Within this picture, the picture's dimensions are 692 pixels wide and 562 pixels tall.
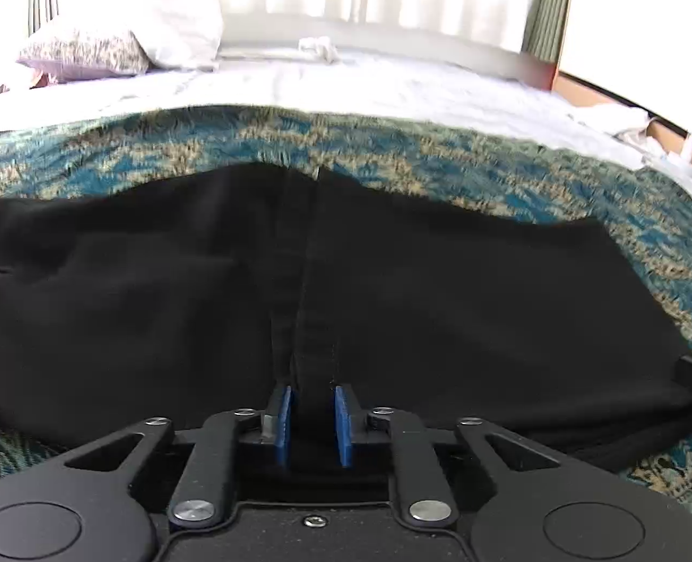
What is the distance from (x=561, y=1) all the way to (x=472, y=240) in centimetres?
178.8

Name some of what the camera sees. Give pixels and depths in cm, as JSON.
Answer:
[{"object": "black pants", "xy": [101, 313], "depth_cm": 19.0}, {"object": "teal paisley bedspread", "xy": [425, 156], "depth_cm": 47.3}]

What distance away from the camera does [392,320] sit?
21.9 centimetres

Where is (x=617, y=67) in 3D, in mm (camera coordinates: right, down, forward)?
(1017, -787, 1072)

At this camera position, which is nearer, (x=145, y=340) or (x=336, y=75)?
(x=145, y=340)

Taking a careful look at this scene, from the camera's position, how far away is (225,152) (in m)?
0.40

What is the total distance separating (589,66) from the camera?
1223mm

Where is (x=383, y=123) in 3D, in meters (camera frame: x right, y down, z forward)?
(0.058, -0.234, 0.565)

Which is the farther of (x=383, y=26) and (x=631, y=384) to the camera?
(x=383, y=26)

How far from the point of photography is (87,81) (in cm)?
82.0

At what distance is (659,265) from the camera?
1.182ft

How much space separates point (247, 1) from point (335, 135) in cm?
129.1

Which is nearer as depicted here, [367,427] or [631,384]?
[367,427]

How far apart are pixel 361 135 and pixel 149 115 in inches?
11.18

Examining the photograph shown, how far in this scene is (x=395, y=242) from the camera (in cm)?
27.3

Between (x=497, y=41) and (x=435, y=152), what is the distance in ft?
4.87

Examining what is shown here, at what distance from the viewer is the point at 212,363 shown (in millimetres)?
183

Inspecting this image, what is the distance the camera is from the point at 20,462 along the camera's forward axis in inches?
4.74
